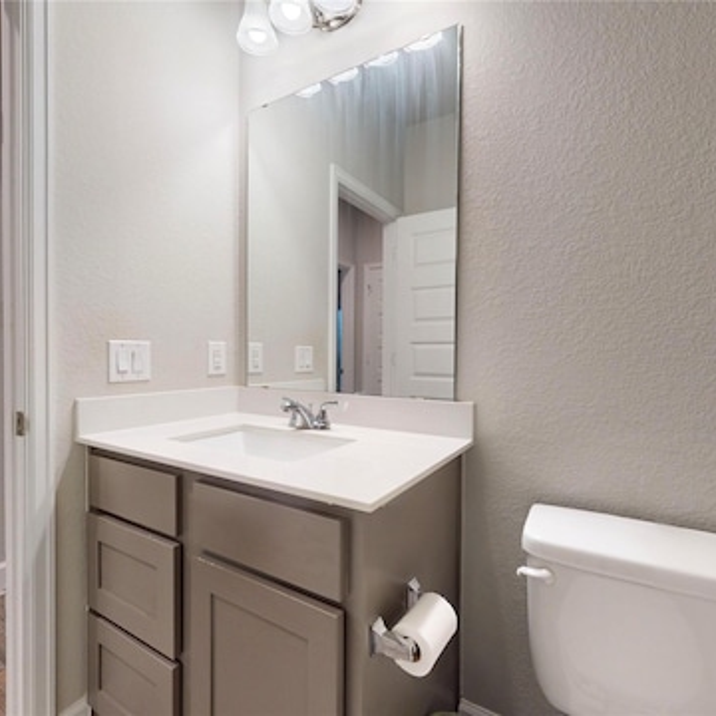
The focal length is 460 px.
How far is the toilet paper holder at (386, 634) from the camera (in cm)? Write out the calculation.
Opposite edges: (412, 578), (410, 662)
True size ≈ 15.4 cm
Size in pixels = √((412 - 410)² + (662 - 578)²) = 84 px
Depth = focal length × true size / size in pixels = 460 × 15.4 / 84 = 84.3 cm
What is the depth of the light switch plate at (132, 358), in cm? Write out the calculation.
Opposite edges: (108, 361), (151, 361)
True size ≈ 13.2 cm
Size in pixels = 151 - 108 = 43 px
Depth = focal length × true size / size in pixels = 460 × 13.2 / 43 = 141.2 cm
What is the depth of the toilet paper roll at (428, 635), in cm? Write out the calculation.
Opposite edges: (450, 604), (398, 665)
True size ≈ 15.0 cm
Size in pixels = √((450 - 398)² + (665 - 604)²) = 80 px
Depth = focal length × true size / size in pixels = 460 × 15.0 / 80 = 86.2 cm
